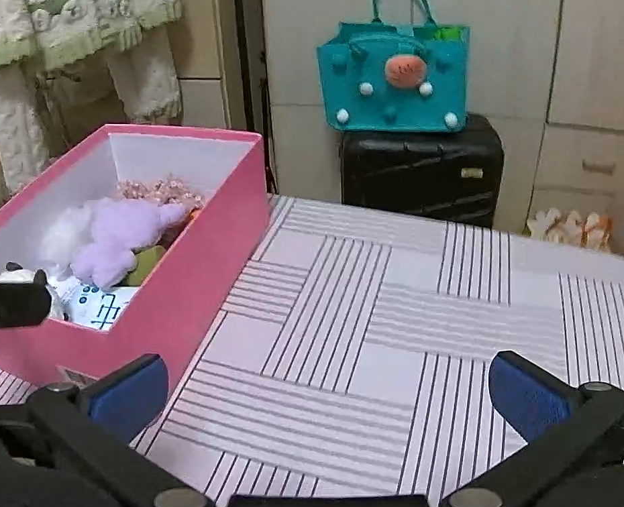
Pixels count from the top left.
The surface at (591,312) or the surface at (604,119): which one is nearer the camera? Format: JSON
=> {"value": "surface at (591,312)"}
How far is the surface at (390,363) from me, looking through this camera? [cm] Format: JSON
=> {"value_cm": 39.9}
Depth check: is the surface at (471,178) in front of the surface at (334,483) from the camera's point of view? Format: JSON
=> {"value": false}
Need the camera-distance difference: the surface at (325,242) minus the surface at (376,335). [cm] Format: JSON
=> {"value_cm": 10.6}
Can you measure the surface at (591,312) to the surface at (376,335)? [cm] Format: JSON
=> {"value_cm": 21.5}
